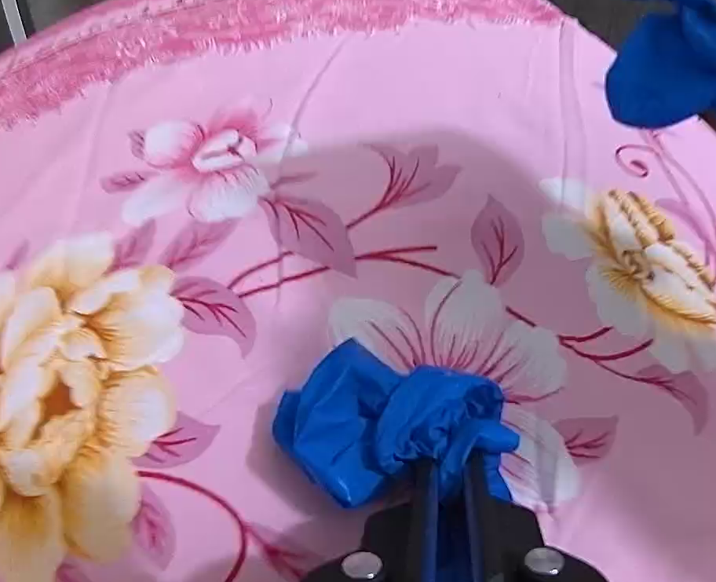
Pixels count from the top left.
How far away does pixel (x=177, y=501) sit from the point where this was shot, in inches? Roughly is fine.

approximately 5 inches

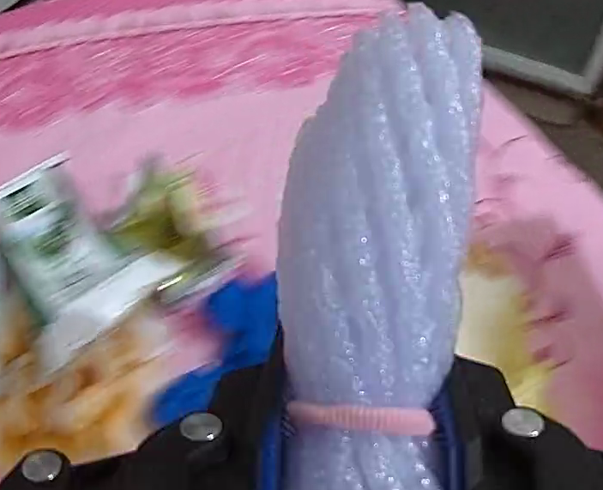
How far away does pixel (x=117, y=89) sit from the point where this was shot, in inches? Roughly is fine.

approximately 17 inches

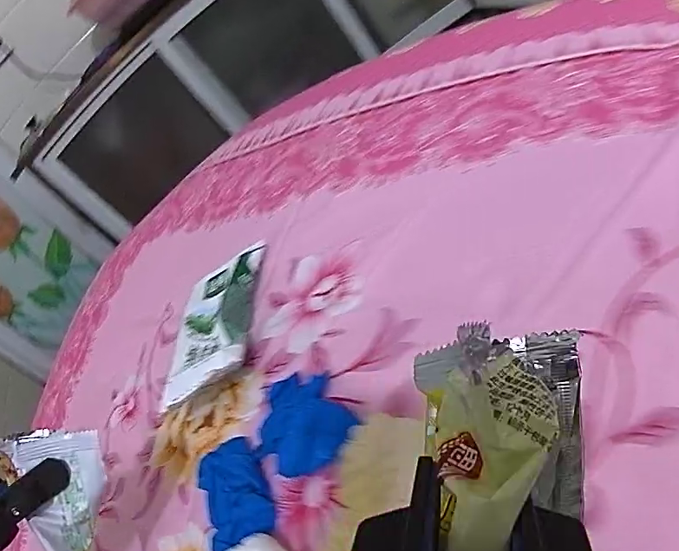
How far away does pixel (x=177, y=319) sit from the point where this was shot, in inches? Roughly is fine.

approximately 21 inches

